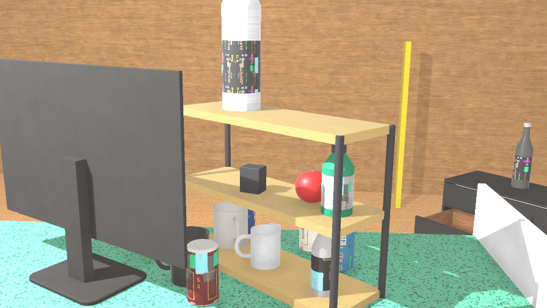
For this photo, is the spot at pixel (217, 209) or the can at (202, 272) closer to the camera? can at (202, 272)
For this photo, is the bottle at (329, 185) or the mug at (229, 225) closer to the camera? bottle
For this photo, is the spot at pixel (518, 189) or the spot at pixel (22, 64) closer to the camera? spot at pixel (22, 64)
